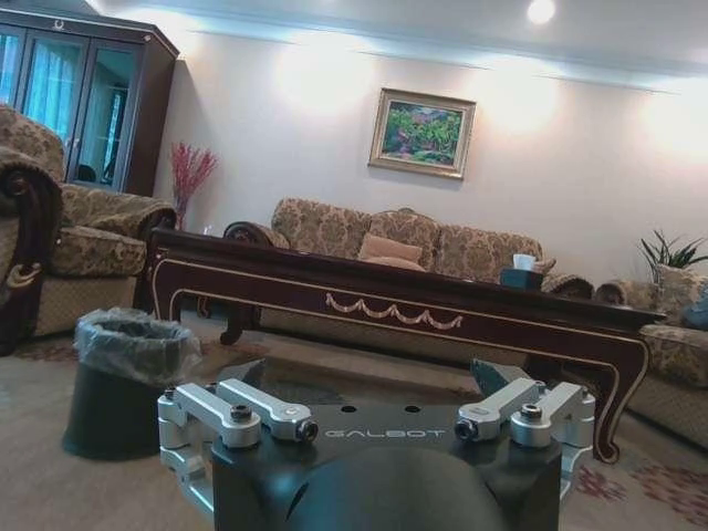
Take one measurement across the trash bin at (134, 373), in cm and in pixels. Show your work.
True size ≈ 35.5 cm
Edge pixels: (124, 459), (142, 311)
Apparent size = √((142 − 124)² + (459 − 311)²) = 149 px
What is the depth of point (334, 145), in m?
3.664
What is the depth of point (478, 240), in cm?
325.5
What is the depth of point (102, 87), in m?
3.441
